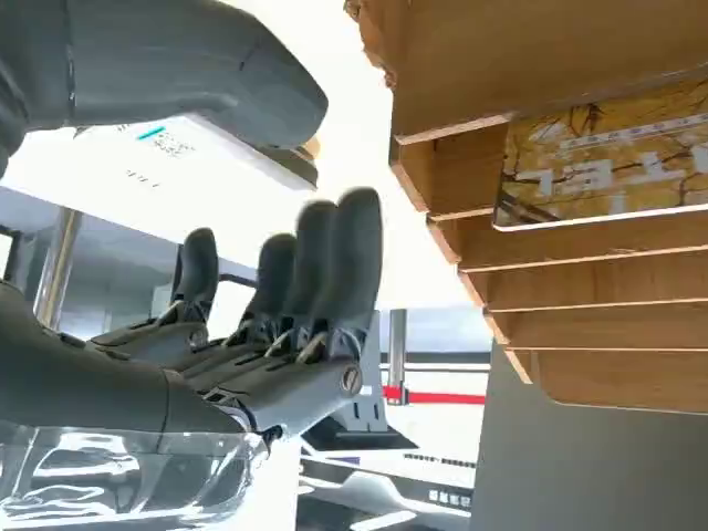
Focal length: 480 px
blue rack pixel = Not in the image.
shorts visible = N.
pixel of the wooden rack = (612,66)
